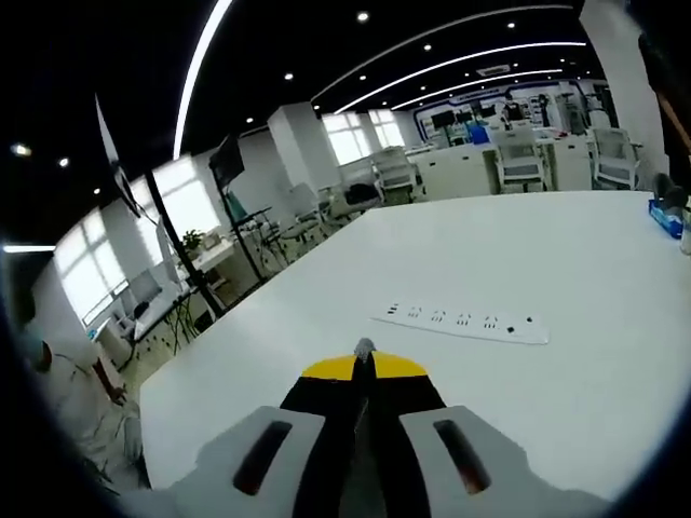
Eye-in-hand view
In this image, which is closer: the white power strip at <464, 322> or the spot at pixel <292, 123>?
the white power strip at <464, 322>
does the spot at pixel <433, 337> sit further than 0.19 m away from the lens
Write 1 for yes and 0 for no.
1
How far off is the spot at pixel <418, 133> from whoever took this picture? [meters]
5.85 m
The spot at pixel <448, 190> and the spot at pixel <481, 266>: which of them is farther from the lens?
the spot at pixel <448, 190>
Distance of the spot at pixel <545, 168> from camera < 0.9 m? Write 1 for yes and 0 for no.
0
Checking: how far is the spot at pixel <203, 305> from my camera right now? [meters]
2.15 m
